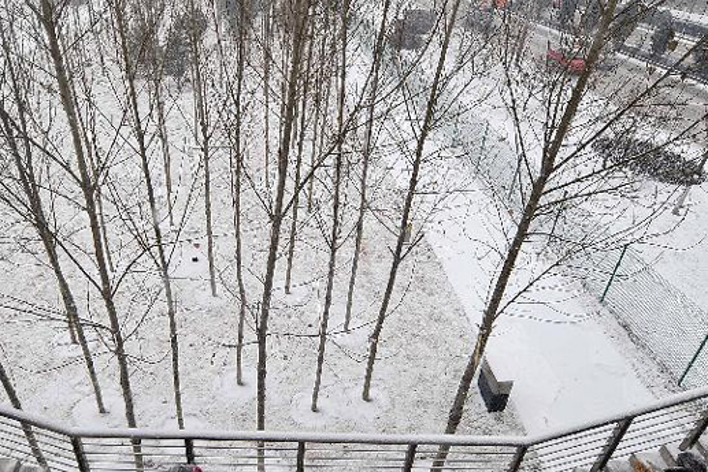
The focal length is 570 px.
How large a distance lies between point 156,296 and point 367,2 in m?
8.55

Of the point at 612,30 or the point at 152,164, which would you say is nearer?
the point at 612,30

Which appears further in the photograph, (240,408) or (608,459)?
(240,408)

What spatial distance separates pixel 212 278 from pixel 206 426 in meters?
4.96

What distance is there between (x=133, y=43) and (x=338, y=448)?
9384 mm

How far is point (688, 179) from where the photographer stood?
1723cm

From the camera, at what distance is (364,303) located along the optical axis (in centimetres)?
1636

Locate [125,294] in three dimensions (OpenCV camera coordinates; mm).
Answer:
(-6731, 1735, 15854)

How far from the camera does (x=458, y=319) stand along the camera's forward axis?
632 inches

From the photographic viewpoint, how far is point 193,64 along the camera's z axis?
13163mm

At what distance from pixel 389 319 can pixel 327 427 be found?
422 cm

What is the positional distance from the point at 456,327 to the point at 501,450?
3987 millimetres

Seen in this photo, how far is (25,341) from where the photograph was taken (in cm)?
1359

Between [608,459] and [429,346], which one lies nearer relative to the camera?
[608,459]

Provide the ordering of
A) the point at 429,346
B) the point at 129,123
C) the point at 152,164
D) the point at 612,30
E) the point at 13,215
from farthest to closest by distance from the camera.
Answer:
the point at 152,164 > the point at 13,215 > the point at 429,346 > the point at 129,123 > the point at 612,30

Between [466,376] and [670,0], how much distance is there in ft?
18.5

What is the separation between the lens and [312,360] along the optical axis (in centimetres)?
1423

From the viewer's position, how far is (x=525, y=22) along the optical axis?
836cm

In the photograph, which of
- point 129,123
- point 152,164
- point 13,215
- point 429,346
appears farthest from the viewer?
point 152,164

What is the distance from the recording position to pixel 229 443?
40.0ft

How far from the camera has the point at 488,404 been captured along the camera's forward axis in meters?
13.2

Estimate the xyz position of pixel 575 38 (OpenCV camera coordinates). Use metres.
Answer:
(2.54, -2.26, 7.17)

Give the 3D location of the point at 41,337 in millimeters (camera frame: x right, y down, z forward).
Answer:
(-8179, 2645, 13805)
